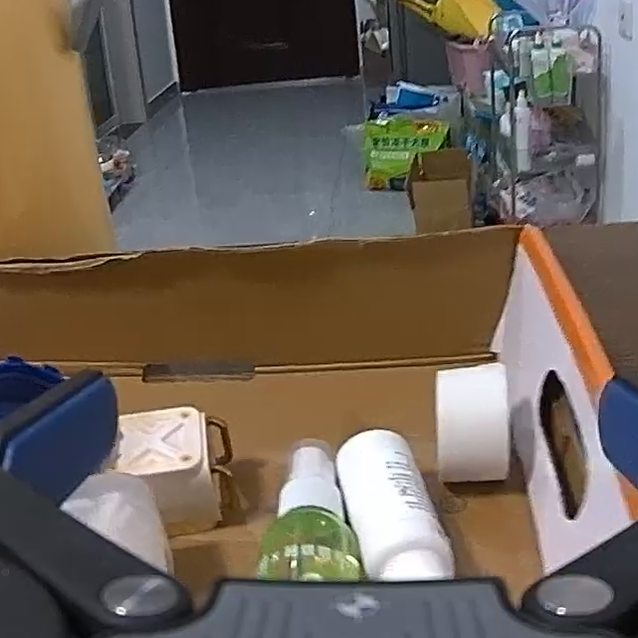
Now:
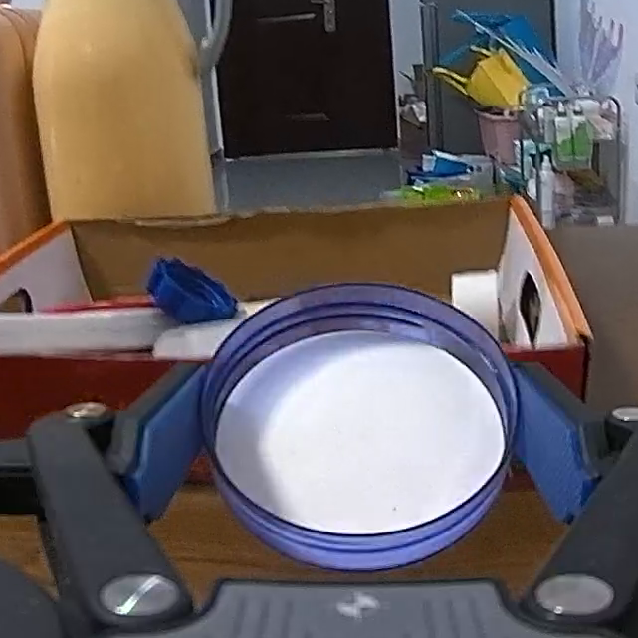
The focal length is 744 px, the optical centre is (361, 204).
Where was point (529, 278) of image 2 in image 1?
[551, 373]
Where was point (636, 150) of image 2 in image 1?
[619, 84]
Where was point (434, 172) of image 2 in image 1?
[399, 104]
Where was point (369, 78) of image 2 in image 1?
[329, 4]
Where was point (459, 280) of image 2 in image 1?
[448, 386]
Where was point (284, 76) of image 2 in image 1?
[240, 4]
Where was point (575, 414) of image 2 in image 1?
on the gripper
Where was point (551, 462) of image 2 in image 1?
on the gripper
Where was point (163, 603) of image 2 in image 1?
on the gripper
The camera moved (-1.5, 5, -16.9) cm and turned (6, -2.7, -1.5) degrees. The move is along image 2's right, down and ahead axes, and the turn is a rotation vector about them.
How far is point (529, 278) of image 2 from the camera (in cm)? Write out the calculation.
Same point in image 1: (551, 373)
Lens distortion: too large to triangulate
Depth by eye ≈ 41.8 cm
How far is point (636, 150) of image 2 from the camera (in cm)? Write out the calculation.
Same point in image 1: (619, 84)
Lens distortion: too large to triangulate
Depth by eye ≈ 191.1 cm
